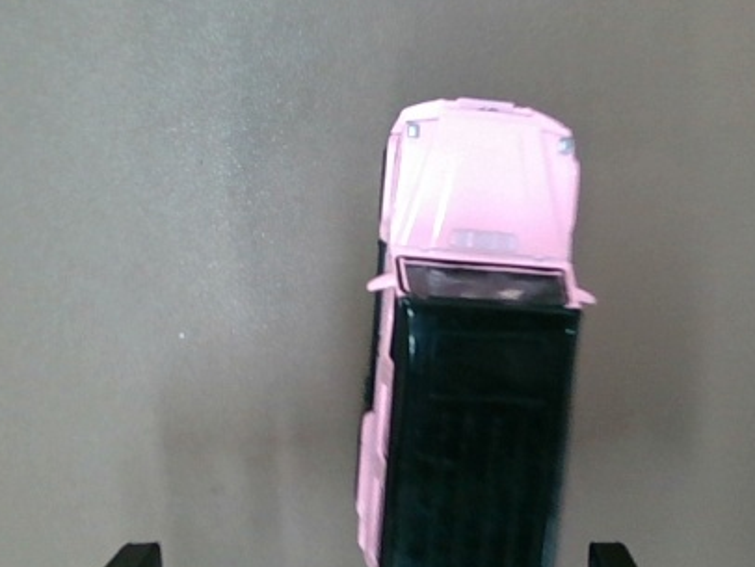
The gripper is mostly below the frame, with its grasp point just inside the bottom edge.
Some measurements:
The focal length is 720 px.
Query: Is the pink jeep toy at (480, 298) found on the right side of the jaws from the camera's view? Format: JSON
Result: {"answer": true}
